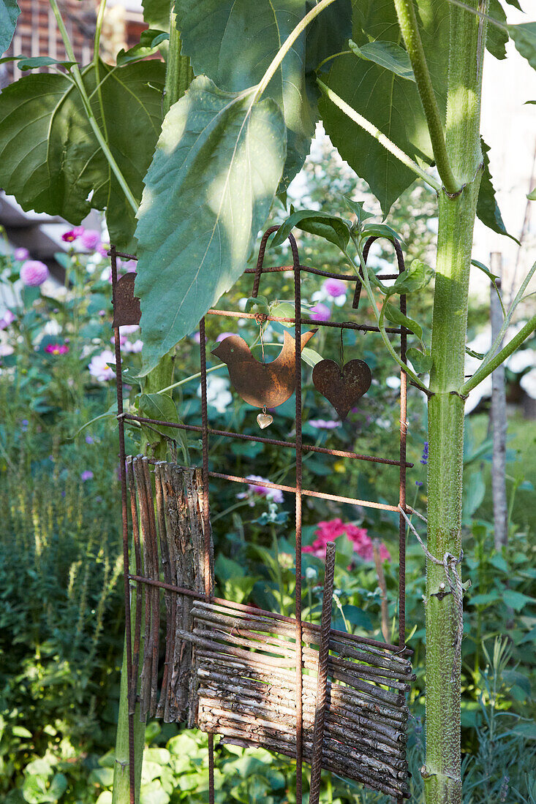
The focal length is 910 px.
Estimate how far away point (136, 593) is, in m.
1.21
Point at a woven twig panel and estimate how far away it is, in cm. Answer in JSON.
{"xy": [269, 694], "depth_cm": 105.4}
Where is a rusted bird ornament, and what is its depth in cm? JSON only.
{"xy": [261, 374], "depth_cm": 102.3}
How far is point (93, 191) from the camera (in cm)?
131.2
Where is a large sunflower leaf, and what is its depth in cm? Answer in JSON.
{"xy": [202, 206], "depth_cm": 84.5}
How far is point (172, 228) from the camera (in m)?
0.83
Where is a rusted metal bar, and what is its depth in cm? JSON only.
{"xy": [263, 440], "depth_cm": 99.5}
